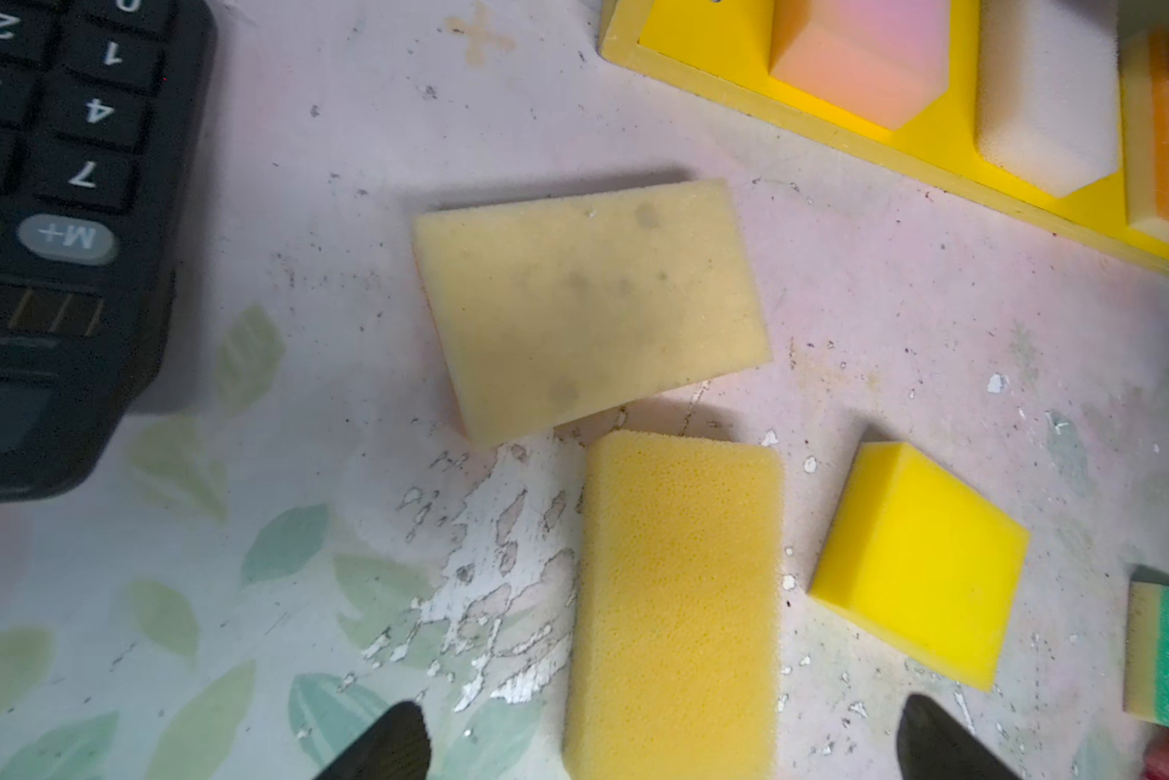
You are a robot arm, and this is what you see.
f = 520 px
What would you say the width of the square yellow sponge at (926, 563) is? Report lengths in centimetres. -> 9.0 centimetres
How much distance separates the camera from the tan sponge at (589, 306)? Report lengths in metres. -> 0.177 metres
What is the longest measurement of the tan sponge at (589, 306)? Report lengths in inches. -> 4.5 inches
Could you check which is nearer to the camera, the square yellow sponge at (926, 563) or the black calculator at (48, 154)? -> The black calculator
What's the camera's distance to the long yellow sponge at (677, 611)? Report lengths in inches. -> 6.8 inches
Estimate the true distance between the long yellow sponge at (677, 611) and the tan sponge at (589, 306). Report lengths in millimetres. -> 100 millimetres
